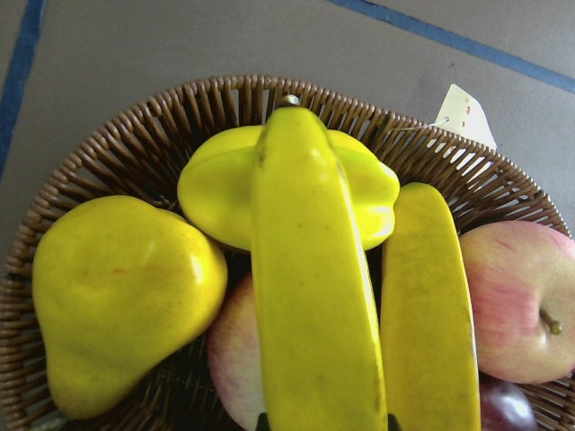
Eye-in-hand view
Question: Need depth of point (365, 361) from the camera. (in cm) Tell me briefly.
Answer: The camera is separated from point (365, 361) by 11.0 cm.

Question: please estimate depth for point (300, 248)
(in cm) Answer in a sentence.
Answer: The distance between the camera and point (300, 248) comes out to 11.9 cm.

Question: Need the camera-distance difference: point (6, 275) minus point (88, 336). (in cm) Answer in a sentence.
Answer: Relative to the camera, point (6, 275) is deeper than point (88, 336) by 2.6 cm.

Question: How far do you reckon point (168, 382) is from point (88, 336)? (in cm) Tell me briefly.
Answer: The 3D distance between point (168, 382) and point (88, 336) comes to 8.5 cm.

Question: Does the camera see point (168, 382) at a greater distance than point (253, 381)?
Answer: Yes

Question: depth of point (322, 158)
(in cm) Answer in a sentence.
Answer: In this image, the depth of point (322, 158) is roughly 12.9 cm.

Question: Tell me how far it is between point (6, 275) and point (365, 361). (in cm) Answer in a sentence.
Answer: The actual distance between point (6, 275) and point (365, 361) is close to 14.9 cm.

